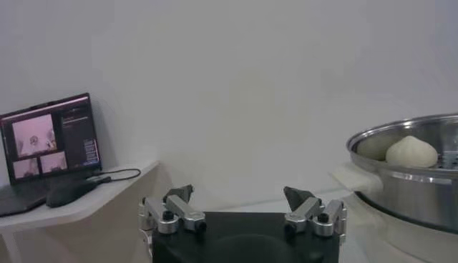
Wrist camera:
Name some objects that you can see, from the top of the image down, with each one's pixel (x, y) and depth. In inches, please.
- black laptop: [47, 146]; 29.7 in
- white steamed bun: [409, 151]; 16.8 in
- black computer mouse: [61, 196]; 19.4 in
- metal steamer pot: [428, 198]; 10.3 in

